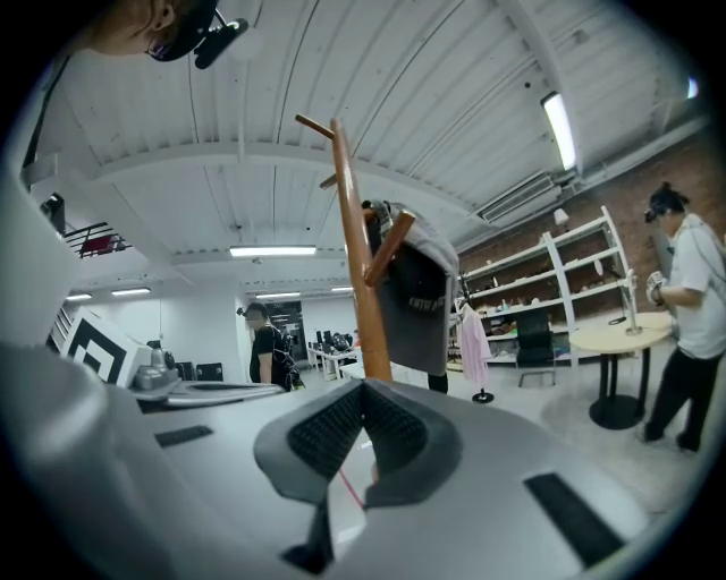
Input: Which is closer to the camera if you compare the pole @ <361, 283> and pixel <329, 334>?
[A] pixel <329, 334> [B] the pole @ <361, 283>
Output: [B]
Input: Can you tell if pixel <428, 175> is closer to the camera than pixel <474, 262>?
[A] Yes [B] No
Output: [A]
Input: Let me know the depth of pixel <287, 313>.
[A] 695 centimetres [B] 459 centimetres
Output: [B]
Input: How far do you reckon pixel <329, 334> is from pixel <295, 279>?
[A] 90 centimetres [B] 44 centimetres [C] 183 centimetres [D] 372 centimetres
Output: [C]
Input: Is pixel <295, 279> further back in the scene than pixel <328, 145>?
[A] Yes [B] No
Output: [A]
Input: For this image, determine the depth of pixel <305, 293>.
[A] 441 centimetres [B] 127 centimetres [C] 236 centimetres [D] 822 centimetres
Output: [A]
